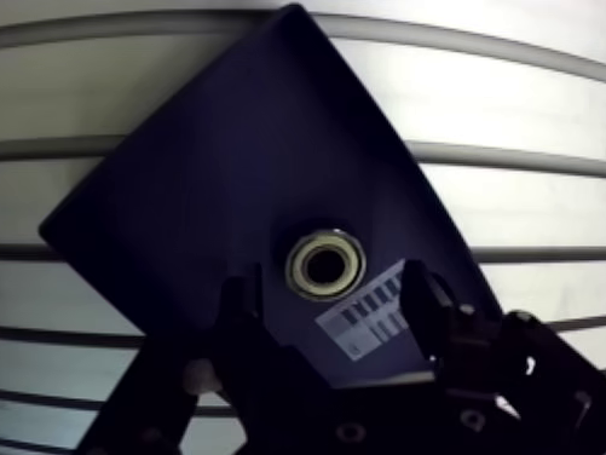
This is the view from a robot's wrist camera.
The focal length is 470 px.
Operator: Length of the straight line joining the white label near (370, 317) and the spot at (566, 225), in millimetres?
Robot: Looks like 119 millimetres.
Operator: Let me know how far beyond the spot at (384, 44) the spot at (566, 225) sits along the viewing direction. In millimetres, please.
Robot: The spot at (566, 225) is 48 millimetres farther back.
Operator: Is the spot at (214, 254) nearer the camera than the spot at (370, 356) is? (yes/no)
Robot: Yes.
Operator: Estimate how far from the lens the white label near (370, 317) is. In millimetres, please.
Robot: I'd estimate 218 millimetres.
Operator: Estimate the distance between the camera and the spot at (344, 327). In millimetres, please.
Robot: 219 millimetres.
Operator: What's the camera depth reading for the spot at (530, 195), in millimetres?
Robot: 211 millimetres or so.
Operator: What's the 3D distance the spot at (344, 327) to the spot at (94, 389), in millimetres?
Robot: Just about 140 millimetres.
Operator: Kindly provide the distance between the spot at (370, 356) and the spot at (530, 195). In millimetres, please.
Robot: ~114 millimetres
